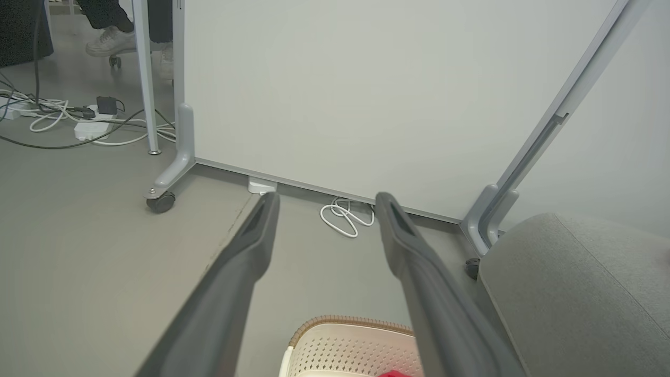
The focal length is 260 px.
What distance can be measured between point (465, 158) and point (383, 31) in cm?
43.1

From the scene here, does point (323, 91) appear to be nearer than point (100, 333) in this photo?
No

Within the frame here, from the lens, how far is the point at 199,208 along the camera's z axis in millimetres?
739

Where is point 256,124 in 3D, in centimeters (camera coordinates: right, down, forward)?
(-22.3, -18.4, 73.7)

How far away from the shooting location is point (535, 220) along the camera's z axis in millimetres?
551

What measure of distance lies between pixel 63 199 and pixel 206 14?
596mm

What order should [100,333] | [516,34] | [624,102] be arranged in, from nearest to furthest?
[100,333]
[516,34]
[624,102]

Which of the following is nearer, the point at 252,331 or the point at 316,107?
the point at 252,331

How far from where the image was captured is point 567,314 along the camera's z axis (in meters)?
0.408

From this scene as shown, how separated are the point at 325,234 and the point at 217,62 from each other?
21.85 inches

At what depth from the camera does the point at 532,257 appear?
50.6 cm

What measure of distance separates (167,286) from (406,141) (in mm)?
687

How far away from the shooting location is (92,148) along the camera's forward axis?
2.721 ft

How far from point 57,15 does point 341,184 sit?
2694 millimetres

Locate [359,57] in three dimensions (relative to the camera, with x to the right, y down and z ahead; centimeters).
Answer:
(6.1, -32.5, 62.7)

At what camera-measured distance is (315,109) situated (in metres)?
0.706

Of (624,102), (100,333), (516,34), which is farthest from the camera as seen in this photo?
(624,102)

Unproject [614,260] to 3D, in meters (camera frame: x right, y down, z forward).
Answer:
(0.463, 0.120, 0.404)

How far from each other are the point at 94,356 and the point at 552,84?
113.0 cm

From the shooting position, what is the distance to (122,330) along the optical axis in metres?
0.454

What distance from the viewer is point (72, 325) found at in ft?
1.430

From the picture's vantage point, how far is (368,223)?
87.8 cm

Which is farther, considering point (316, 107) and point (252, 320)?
point (316, 107)
